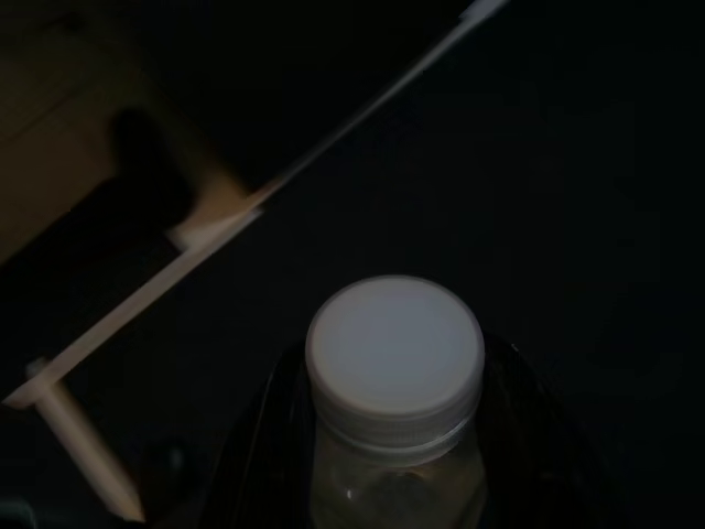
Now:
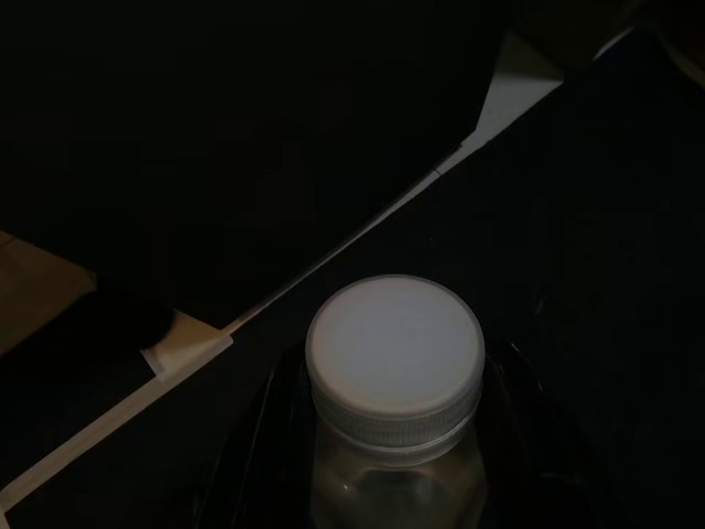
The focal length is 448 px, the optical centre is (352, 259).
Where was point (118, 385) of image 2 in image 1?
[145, 264]
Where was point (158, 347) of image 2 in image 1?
[182, 226]
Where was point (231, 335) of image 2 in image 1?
[255, 209]
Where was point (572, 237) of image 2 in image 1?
[580, 97]
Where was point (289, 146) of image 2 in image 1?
out of view
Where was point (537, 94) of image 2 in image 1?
out of view
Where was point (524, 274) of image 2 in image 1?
[536, 134]
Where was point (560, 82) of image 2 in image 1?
out of view
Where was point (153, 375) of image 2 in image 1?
[178, 253]
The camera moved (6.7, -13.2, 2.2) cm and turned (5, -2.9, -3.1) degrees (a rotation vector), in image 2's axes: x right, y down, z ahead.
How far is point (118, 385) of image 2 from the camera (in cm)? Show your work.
In image 1: (145, 264)
Lens distortion: small
With the camera's turn undone = (145, 264) rotated by (-5, 2.9, 3.1) degrees = (170, 292)
Parallax in y = 292 - 385 = -93 px
Pixels from centre = 292 - 259 = 33 px
Depth = (focal length · move down - pixels from centre · move ahead) / parallax = (448 · (-13.2) - 33 · 2.2) / (-93) = (-5913.6 - 72.6) / (-93) = -5986.2 / (-93) = 64.4 cm
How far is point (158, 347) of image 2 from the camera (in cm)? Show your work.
In image 1: (182, 226)
Lens distortion: small
With the camera's turn undone = (182, 226) rotated by (-5, 2.9, 3.1) degrees = (209, 257)
Parallax in y = 257 - 347 = -90 px
Pixels from centre = 257 - 259 = -2 px
Depth = (focal length · move down - pixels from centre · move ahead) / parallax = (448 · (-13.2) - (-2) · 2.2) / (-90) = (-5913.6 - (-4.4)) / (-90) = -5909.2 / (-90) = 65.7 cm
